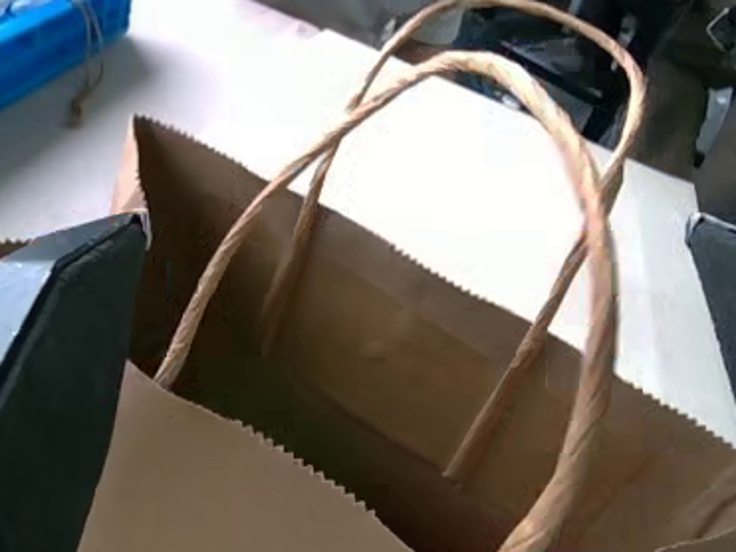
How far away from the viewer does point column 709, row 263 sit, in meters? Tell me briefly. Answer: Point column 709, row 263 lies at roughly 0.099 meters from the camera.
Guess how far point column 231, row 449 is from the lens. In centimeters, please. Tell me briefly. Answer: The depth of point column 231, row 449 is 17.6 centimeters.
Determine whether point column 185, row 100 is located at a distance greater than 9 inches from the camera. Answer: Yep.
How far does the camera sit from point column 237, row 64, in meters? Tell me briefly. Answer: The z-distance from the camera to point column 237, row 64 is 0.622 meters.
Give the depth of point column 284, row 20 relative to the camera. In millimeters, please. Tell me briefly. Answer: Seen from the camera, point column 284, row 20 lies at a depth of 727 millimeters.
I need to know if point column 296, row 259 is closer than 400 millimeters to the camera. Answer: Yep.
